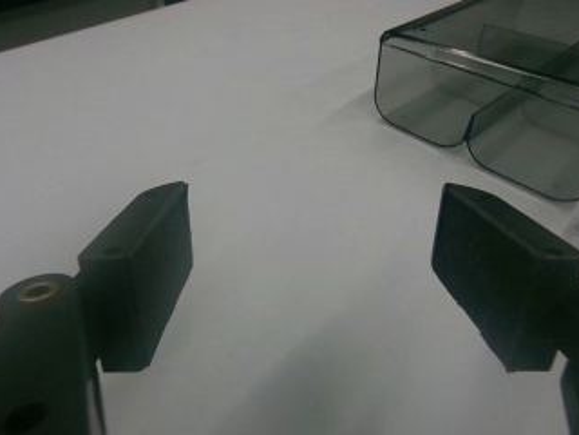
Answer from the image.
Is point (x=449, y=241) or the box @ (x=529, y=109) the nearer one? Answer in a sentence. Answer: In this photo, of point (x=449, y=241) and the box @ (x=529, y=109), the one closer to the camera is point (x=449, y=241).
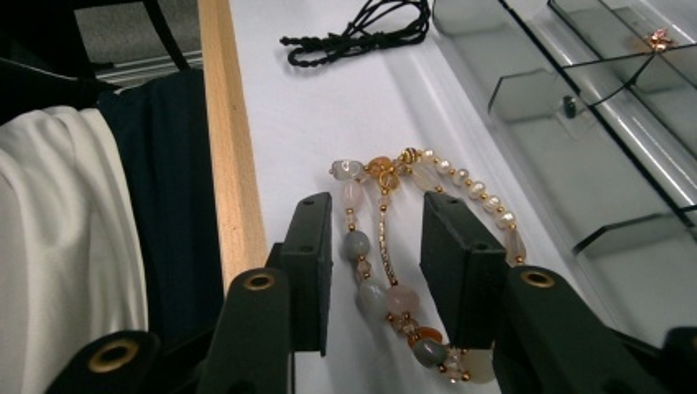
Is point (x=480, y=378) or point (x=426, y=30) the nearer one? Answer in a sentence. Answer: In this photo, of point (x=480, y=378) and point (x=426, y=30), the one closer to the camera is point (x=480, y=378).
